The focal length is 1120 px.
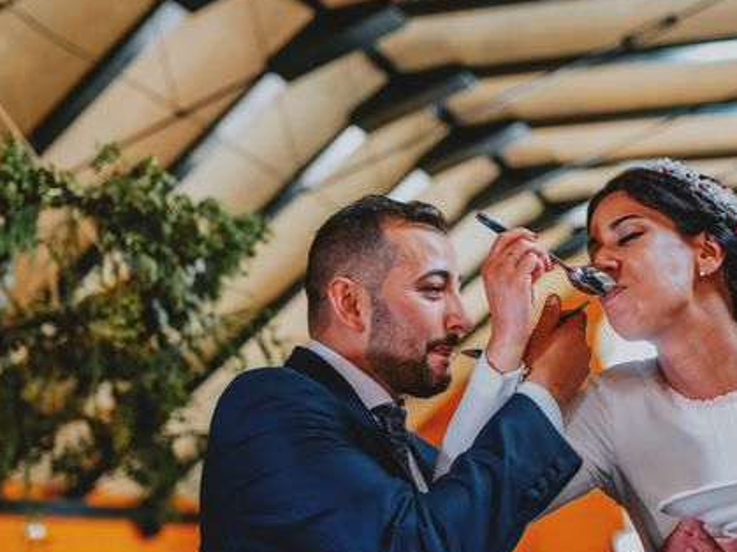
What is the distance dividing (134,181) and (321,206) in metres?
6.96

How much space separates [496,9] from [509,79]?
56.3 inches

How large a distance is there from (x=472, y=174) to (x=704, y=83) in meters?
3.28

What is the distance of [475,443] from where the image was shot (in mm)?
1332

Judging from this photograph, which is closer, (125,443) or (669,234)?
(669,234)

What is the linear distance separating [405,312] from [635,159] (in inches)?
372

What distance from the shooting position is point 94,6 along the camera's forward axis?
20.9 feet

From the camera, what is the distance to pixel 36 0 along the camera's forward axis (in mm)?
6043

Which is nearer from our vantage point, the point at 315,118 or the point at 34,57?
the point at 34,57

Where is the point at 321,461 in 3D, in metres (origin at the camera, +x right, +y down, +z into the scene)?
(-0.06, 0.22, 1.31)

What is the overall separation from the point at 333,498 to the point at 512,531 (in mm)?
210

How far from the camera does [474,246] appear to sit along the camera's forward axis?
12.8 meters

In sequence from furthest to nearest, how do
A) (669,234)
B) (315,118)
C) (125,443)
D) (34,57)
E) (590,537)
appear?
(590,537) → (315,118) → (34,57) → (125,443) → (669,234)

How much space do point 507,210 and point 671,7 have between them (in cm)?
545

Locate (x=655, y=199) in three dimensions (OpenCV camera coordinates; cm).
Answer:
(47, -12, 181)

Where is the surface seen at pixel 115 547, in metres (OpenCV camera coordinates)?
(-2.39, 2.57, 10.65)

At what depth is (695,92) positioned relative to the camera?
885 cm

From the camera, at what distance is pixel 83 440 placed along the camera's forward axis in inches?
152

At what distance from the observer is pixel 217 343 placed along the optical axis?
306 centimetres

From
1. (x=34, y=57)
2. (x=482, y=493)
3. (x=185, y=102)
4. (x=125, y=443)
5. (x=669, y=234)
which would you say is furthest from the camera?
(x=185, y=102)

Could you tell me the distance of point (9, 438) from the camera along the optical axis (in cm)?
319

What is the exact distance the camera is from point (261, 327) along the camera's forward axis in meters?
3.13

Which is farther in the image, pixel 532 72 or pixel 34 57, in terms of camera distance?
pixel 532 72
